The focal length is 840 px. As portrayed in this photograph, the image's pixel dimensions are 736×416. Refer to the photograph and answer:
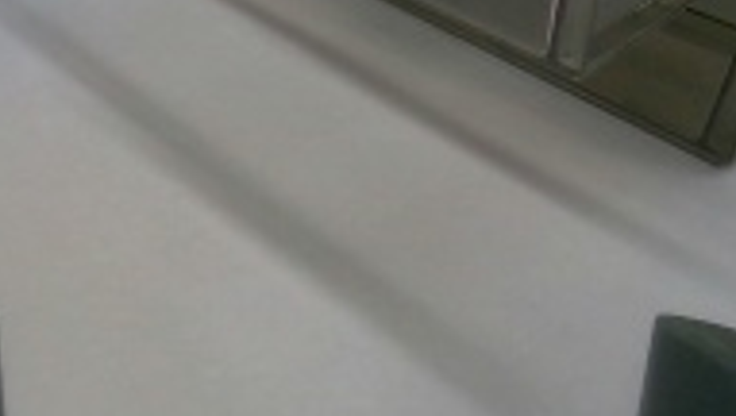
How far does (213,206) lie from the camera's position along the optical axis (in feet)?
0.80

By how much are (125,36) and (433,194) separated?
0.454 feet

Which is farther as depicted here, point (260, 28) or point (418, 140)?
point (260, 28)

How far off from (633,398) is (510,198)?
72 millimetres

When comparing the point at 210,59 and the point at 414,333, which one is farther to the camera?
the point at 210,59

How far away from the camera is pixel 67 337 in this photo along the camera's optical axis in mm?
203

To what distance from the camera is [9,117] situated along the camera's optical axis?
0.27 metres

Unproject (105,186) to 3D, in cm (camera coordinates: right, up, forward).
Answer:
(-7.9, 0.7, 24.8)

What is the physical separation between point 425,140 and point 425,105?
0.02 m

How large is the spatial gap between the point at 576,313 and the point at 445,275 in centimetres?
3.4

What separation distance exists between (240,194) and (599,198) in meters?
0.10

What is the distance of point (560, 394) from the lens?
200 millimetres

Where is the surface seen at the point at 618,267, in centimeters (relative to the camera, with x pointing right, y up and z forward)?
(6.5, -1.6, 23.3)

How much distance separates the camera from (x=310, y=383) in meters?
0.20

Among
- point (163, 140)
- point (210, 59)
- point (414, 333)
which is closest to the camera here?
point (414, 333)

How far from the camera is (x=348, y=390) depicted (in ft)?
0.64

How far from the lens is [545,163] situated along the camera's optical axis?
265mm

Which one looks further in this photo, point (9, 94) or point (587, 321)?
point (9, 94)

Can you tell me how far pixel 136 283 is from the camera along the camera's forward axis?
218mm

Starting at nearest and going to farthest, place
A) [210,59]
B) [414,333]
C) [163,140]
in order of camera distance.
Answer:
[414,333]
[163,140]
[210,59]

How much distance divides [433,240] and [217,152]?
0.243 feet

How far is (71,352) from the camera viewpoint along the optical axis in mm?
199

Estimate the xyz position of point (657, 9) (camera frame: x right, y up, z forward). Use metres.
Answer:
(0.057, 0.040, 0.185)
